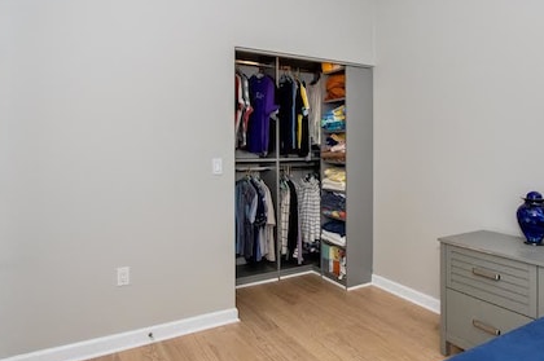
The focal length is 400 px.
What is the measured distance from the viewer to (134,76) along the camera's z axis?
8.62 feet

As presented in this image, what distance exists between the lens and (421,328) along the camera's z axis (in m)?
2.74

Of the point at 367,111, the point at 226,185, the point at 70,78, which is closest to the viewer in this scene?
the point at 70,78

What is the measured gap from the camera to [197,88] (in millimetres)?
2804

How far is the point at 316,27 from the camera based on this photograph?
3.18 meters

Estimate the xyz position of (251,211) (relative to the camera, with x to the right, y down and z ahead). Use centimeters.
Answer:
(-16, 26, 357)

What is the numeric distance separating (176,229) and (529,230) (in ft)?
7.17

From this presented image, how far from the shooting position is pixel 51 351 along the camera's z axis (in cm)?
255

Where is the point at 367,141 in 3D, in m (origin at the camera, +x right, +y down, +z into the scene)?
(0.85, -0.35, 3.51)

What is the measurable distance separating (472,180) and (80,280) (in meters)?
2.57

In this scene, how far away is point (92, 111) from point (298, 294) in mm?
2112

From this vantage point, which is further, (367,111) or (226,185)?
(367,111)

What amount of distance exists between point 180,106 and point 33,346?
1603 mm

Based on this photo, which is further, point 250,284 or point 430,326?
point 250,284

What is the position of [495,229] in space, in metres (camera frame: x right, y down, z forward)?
(1.47, 0.32, 2.53)

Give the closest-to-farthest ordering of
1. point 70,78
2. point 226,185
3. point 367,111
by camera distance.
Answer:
point 70,78 < point 226,185 < point 367,111

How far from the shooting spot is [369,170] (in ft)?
11.6

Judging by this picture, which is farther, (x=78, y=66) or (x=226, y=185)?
(x=226, y=185)

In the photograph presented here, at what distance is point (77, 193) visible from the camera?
8.38 ft

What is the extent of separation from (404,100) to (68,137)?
7.87ft

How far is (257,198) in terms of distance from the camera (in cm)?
357

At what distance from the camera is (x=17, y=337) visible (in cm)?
249

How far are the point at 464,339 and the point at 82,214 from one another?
2362mm
